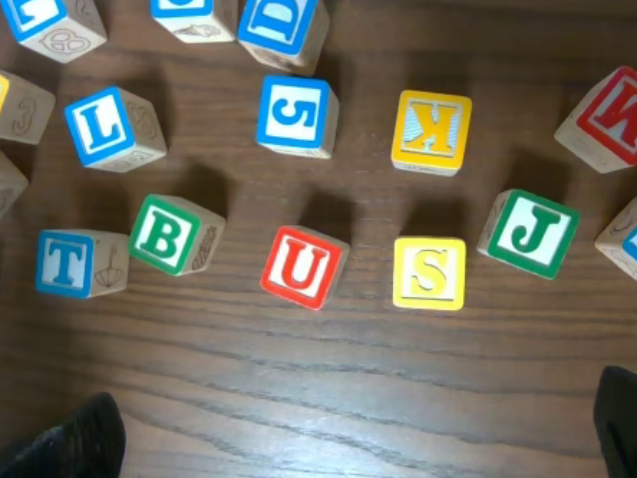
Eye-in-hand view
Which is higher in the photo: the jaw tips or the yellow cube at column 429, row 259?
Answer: In the photo, the yellow cube at column 429, row 259 appears higher than the jaw tips.
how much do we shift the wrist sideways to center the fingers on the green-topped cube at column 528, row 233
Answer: Just about 8 cm right.
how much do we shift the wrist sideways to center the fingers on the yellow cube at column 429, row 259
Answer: Just about 4 cm right.
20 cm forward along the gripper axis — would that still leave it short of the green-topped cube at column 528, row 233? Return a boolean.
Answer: false
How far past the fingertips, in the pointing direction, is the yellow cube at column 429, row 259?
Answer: 11 cm ahead.
